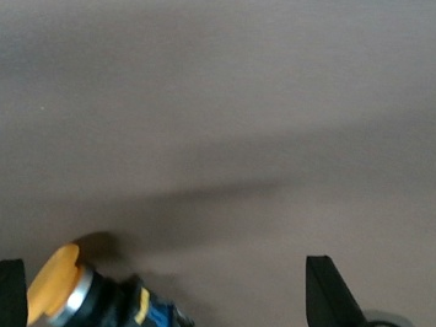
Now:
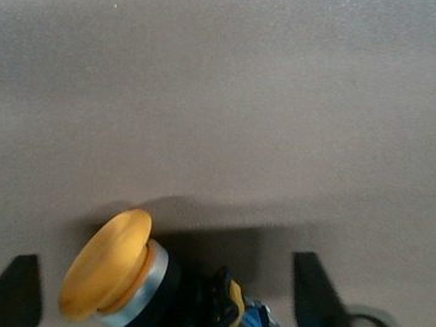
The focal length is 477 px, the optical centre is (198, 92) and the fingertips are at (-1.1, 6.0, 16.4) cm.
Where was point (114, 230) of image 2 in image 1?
[56, 259]
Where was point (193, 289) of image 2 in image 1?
[112, 296]
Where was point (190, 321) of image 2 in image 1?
[111, 318]
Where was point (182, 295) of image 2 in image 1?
[103, 301]
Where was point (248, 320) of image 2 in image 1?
[155, 315]
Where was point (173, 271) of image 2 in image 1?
[96, 284]
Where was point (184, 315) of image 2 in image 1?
[105, 314]
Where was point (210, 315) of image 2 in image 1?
[126, 313]
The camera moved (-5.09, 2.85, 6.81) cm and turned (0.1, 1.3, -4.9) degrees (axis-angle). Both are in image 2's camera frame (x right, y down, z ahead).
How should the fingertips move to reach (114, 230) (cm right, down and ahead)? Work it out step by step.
Same point in image 1: (56, 259)
Lens distortion: small
Corrected for the turn = (56, 259) rotated by (-0.1, -1.3, 4.9) degrees = (30, 248)
Parallax in x = 30 − 114 = -84 px
Pixels from centre = 30 − 198 = -168 px
Depth = (focal length × move right − pixels from centre × move ahead) ÷ parallax = (477 × (-5.09) − (-168) × 6.81) ÷ (-84) = (-2427.93 − (-1144.08)) ÷ (-84) = -1283.85 ÷ (-84) = 15.3 cm
Right of the camera = (x − centre x) × depth ÷ focal length = (114 − 198) × 15.3 ÷ 477 = -2.7 cm
Down from the camera = (y − centre y) × depth ÷ focal length = (230 − 92) × 15.3 ÷ 477 = 4.4 cm
From the fingertips = (right, down, depth) − fingertips = (-2.7, 4.4, 15.3) − (-1.1, 6.0, 16.4) = (-1.6, -1.6, -1.1) cm
Between the fingers? maybe
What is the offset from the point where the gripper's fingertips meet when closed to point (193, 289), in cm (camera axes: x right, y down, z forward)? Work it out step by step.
Same point in image 1: (112, 296)
Lens distortion: small
Corrected for the turn = (112, 296) rotated by (-0.1, -1.3, 4.9) degrees = (83, 289)
Parallax in x = 83 − 193 = -110 px
Pixels from centre = 83 − 198 = -115 px
Depth = (focal length × move right − pixels from centre × move ahead) ÷ parallax = (477 × (-5.09) − (-115) × 6.81) ÷ (-110) = (-2427.93 − (-783.15)) ÷ (-110) = -1644.78 ÷ (-110) = 15.0 cm
Right of the camera = (x − centre x) × depth ÷ focal length = (193 − 198) × 15.0 ÷ 477 = -0.2 cm
Down from the camera = (y − centre y) × depth ÷ focal length = (289 − 92) × 15.0 ÷ 477 = 6.2 cm
From the fingertips = (right, down, depth) − fingertips = (-0.2, 6.2, 15.0) − (-1.1, 6.0, 16.4) = (0.9, 0.2, -1.4) cm
Between the fingers? yes
